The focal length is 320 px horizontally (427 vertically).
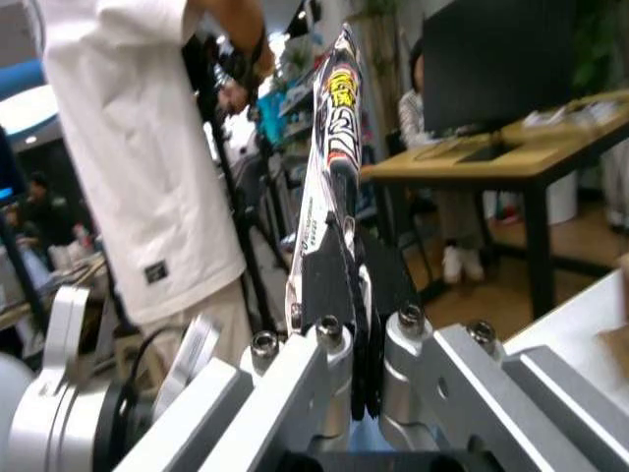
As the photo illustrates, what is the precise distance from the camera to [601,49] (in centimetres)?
183.9

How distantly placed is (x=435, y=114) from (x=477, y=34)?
0.902ft

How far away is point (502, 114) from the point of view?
1.036 m

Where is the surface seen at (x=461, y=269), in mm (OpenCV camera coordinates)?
(974, 159, 2054)

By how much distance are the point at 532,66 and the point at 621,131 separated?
49.8 centimetres

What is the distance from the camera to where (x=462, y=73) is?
1.156 m

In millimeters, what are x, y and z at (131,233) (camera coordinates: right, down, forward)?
(-335, -5, 585)

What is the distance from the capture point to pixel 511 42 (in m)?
0.973

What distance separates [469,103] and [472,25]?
0.644ft

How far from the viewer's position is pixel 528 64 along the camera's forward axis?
0.936 meters

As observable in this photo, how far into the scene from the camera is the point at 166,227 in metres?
0.587

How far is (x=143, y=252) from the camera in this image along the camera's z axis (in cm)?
58.8

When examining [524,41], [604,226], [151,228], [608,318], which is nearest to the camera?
[608,318]

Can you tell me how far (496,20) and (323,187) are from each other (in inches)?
45.67

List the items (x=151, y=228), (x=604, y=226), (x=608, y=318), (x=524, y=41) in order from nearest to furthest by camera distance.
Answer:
(x=608, y=318) → (x=151, y=228) → (x=524, y=41) → (x=604, y=226)

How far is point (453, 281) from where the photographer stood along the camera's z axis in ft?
6.773

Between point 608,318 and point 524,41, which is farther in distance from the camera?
point 524,41

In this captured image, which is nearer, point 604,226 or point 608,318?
point 608,318

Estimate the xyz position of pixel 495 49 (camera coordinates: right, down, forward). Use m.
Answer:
(0.600, -0.458, 1.023)

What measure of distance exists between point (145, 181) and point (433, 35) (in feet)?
3.815

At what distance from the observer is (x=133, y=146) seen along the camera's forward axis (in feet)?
1.854

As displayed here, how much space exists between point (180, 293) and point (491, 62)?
3.565ft
